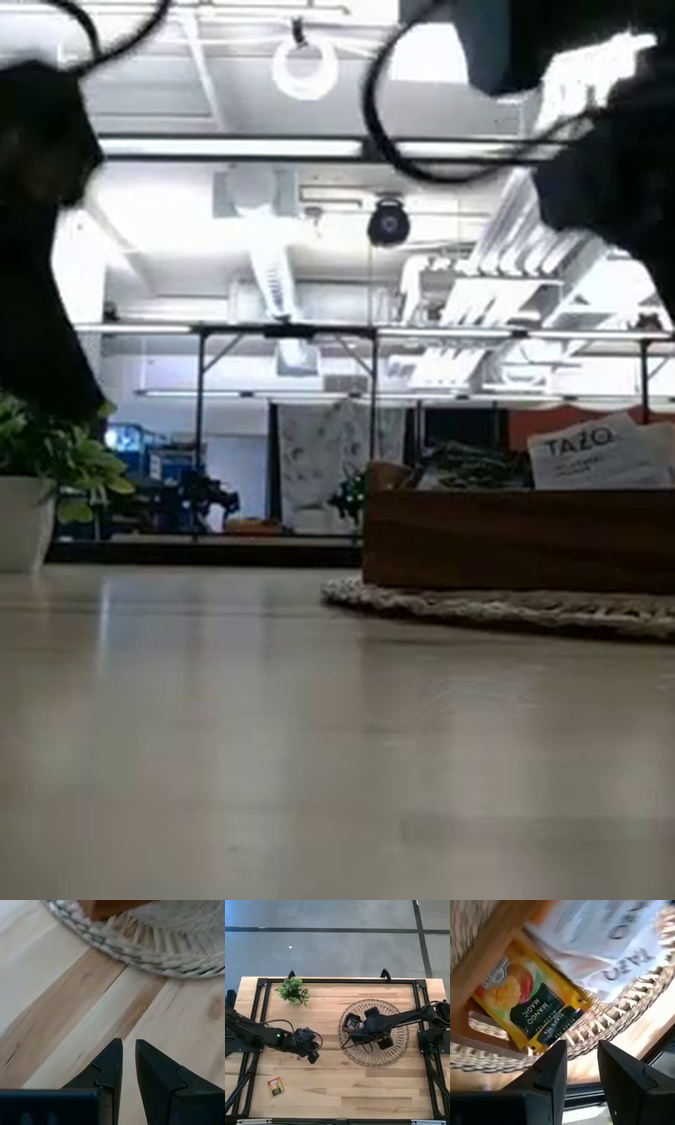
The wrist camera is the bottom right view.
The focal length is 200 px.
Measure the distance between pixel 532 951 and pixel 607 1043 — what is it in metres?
0.080

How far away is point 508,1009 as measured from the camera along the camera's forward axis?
158 millimetres

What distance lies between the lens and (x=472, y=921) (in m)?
0.160

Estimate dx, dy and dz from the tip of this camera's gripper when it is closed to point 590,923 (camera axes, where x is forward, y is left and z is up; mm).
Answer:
(9, -4, 71)

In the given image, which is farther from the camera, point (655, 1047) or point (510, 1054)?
point (655, 1047)

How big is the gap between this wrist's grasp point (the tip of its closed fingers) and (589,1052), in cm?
25.6

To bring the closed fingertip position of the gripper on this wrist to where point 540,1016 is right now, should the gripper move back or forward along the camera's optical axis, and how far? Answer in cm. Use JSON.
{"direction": "forward", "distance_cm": 4.7}

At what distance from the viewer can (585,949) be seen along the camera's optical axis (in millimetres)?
120

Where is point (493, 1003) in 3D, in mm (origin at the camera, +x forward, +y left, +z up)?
(159, 54, 7)

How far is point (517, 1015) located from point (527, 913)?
73mm

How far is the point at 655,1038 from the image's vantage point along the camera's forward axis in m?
0.410

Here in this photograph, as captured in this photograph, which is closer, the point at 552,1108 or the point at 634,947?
the point at 552,1108

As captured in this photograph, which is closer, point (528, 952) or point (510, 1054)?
point (528, 952)

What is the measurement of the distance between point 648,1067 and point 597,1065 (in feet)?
1.106

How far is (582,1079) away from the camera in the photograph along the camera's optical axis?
1.357 ft

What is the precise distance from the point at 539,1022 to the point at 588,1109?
428mm

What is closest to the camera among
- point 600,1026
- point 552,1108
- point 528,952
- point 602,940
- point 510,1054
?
point 552,1108

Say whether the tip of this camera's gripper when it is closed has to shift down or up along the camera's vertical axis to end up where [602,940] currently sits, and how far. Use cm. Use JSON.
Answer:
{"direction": "up", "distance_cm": 6.0}

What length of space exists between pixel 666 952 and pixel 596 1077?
0.287 metres

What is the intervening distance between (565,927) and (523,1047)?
9.8 cm

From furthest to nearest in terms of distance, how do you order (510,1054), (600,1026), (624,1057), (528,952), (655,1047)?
(655,1047) > (600,1026) > (510,1054) > (528,952) > (624,1057)

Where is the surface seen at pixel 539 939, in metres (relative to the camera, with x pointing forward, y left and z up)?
(0.130, 0.015, 0.047)

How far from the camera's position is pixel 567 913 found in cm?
12.2

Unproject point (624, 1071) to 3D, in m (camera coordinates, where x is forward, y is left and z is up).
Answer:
(0.071, -0.022, -0.021)

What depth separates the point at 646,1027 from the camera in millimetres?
368

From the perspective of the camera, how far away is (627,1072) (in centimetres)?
6.9

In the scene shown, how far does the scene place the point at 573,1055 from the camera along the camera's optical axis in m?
0.335
